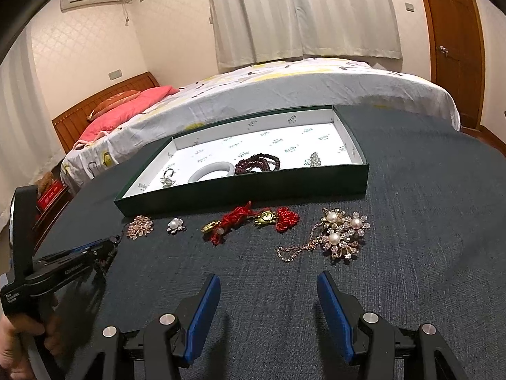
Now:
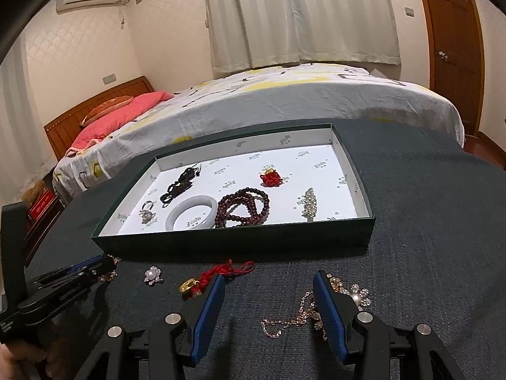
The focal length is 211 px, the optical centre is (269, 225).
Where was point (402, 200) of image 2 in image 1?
[395, 163]
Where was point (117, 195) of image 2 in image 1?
[134, 173]
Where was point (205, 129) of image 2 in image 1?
[216, 116]
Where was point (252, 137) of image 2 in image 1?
[262, 117]
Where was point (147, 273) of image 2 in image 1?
[170, 224]
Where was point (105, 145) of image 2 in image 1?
[116, 135]
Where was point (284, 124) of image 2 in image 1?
[290, 110]
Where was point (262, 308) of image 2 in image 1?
[277, 239]
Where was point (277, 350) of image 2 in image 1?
[292, 271]
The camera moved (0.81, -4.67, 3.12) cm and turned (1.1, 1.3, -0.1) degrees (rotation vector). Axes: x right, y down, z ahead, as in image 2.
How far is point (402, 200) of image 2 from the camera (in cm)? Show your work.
In image 1: (395, 163)
Lens distortion: too large to triangulate
Depth ~ 19.7 cm
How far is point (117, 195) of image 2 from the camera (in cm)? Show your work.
In image 1: (134, 173)
Lens distortion: too large to triangulate
Depth ~ 35.7 cm
